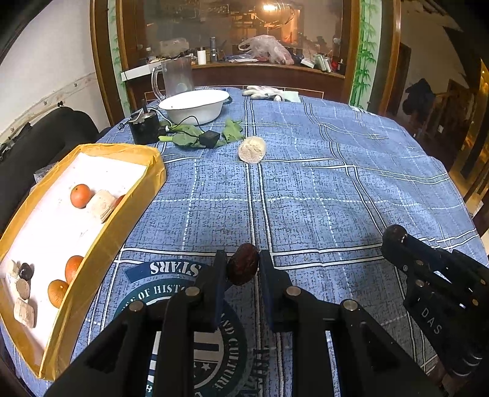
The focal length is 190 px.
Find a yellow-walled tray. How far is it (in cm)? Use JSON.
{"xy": [89, 163], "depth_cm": 26.2}
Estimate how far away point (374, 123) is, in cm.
40.5
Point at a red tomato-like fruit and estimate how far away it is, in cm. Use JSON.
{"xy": [80, 196], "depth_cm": 18.7}
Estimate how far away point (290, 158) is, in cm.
27.3
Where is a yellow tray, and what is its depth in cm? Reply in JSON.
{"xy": [136, 203], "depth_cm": 18.3}
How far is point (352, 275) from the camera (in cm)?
15.1
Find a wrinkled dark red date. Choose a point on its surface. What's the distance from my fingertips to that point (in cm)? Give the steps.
Where the fingertips would meet: at (242, 255), depth ≈ 13.1 cm
Wrinkled dark red date: at (241, 267), depth ≈ 11.6 cm
Ahead = object depth - fingertip depth = 11.6 - 13.1 = -1.5 cm
Right of the fingertips ≈ 0.0 cm
Down from the fingertips ≈ 0.4 cm
Straight-line distance = sqrt(ahead^2 + right^2 + down^2) = sqrt((-1.5)^2 + 0.0^2 + 0.4^2) = 1.6 cm
